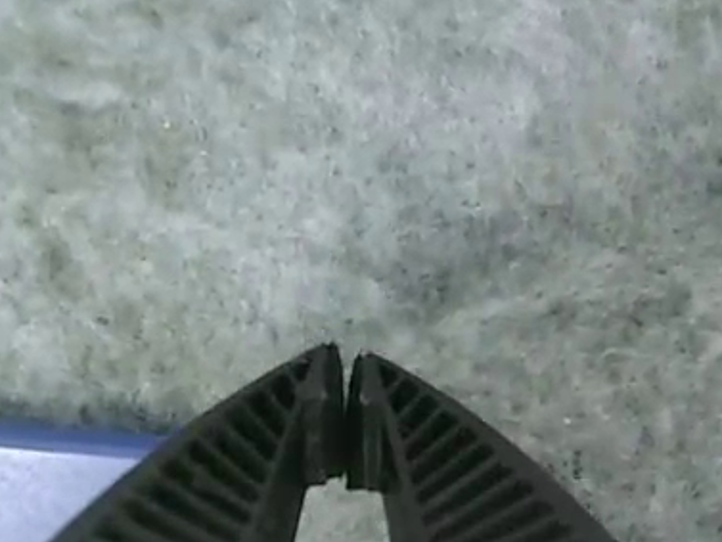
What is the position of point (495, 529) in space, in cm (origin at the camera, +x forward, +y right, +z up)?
(9.5, 1.5, -2.8)

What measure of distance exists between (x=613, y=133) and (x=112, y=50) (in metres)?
0.08

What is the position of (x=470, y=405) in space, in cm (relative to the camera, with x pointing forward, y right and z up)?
(14.8, 1.9, -2.3)

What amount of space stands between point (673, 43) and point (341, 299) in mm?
72

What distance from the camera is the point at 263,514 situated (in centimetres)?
9.9

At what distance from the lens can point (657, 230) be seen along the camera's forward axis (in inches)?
5.81

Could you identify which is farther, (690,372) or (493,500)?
(690,372)

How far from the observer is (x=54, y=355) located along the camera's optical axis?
14.3cm

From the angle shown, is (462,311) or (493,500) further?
(462,311)

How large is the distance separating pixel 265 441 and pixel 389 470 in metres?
0.02

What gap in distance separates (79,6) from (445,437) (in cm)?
8.8

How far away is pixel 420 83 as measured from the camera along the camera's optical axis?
14.4cm

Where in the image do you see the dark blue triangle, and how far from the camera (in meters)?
[8,475], 0.134 meters

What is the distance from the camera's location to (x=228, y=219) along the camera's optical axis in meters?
0.14

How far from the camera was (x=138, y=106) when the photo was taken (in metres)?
0.14

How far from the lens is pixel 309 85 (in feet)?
0.47

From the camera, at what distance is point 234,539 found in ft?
0.31
